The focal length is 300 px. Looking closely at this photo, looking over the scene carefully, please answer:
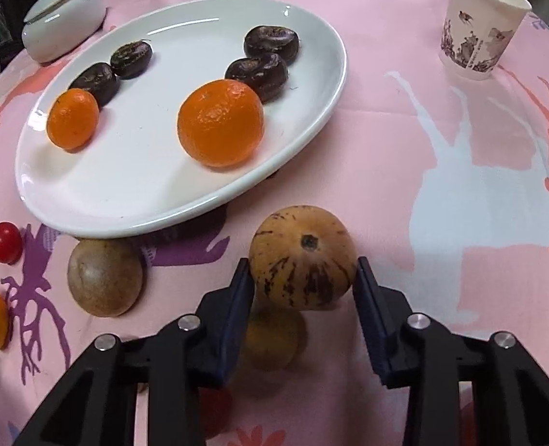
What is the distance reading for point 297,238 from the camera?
4.22 inches

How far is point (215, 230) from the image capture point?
0.151m

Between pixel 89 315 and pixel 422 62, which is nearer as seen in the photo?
pixel 89 315

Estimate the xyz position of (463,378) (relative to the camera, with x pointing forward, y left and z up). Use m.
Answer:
(0.065, -0.052, -0.047)

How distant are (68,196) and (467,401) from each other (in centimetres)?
24.7

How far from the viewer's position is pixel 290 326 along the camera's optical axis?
0.387ft

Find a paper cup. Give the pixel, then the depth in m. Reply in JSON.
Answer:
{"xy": [483, 25], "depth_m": 0.140}

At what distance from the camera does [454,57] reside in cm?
18.3

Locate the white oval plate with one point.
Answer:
[309,117]

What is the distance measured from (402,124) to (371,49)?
0.091m

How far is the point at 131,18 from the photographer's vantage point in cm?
28.5

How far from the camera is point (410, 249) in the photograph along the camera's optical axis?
0.445 feet

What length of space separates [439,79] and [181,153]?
0.200 meters

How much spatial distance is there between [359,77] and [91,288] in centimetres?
21.5

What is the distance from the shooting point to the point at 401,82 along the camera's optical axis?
0.188m

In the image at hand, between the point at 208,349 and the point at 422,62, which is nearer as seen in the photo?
the point at 208,349

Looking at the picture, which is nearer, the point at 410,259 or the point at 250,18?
the point at 410,259

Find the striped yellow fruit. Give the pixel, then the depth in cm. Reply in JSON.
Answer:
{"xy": [303, 257], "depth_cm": 10.4}

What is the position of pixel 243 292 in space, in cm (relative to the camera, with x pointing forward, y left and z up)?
(10.4, 1.1, -2.5)

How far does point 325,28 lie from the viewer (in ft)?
0.593
